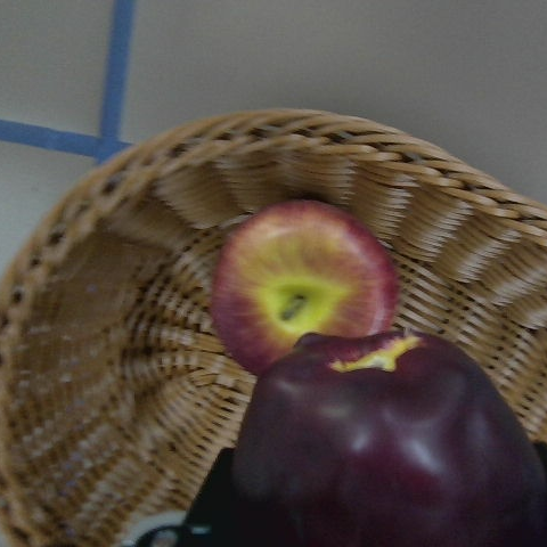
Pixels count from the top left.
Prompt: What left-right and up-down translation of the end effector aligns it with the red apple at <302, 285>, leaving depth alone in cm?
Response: left: 2.6 cm, up: 4.9 cm

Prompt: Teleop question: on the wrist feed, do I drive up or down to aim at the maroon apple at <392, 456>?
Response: up

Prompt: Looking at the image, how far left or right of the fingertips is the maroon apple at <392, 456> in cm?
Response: right: 0.1 cm

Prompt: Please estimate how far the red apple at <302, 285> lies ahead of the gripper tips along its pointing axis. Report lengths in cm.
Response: 4.1 cm

